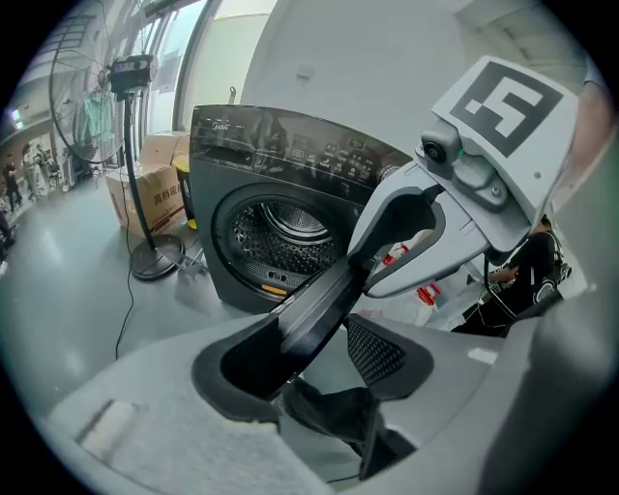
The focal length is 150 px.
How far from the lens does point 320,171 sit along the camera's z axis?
264mm

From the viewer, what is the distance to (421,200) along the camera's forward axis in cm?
11.3

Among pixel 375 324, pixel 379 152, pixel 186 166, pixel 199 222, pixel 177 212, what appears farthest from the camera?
pixel 177 212

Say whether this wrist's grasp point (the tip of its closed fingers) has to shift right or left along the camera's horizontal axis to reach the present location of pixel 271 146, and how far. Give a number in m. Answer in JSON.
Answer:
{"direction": "left", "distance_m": 0.085}

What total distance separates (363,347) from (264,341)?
0.181ft

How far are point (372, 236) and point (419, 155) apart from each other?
88 millimetres

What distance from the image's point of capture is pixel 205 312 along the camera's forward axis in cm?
61.6

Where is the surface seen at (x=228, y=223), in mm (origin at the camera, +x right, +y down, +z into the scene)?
(-247, -62, 401)

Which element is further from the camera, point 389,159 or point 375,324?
point 389,159

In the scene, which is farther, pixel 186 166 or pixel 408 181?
pixel 186 166

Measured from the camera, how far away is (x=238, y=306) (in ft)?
2.23

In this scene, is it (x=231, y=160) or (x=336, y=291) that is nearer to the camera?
(x=336, y=291)

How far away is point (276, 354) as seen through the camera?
0.255 ft

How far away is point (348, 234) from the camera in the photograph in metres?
0.35

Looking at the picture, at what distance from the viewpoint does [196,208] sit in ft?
1.19

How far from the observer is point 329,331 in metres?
0.10

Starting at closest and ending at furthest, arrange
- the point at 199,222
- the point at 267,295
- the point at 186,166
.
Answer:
the point at 199,222, the point at 267,295, the point at 186,166

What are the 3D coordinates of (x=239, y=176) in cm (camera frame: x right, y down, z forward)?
(-15.9, -15.0, 28.7)

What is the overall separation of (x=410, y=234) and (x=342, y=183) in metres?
0.17

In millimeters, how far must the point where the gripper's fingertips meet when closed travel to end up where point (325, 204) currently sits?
243

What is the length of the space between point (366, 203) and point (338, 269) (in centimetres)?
21.8

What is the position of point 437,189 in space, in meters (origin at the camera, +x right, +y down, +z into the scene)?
(0.108, -0.047, 0.099)

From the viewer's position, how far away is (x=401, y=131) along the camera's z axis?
0.21 m

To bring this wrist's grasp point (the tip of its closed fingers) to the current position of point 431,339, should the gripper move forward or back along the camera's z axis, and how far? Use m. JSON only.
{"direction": "back", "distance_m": 0.066}

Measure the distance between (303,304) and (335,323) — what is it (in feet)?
0.09

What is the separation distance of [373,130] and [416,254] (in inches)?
9.94

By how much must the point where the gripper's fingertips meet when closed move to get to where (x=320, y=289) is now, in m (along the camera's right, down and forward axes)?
(-0.001, -0.018, 0.002)
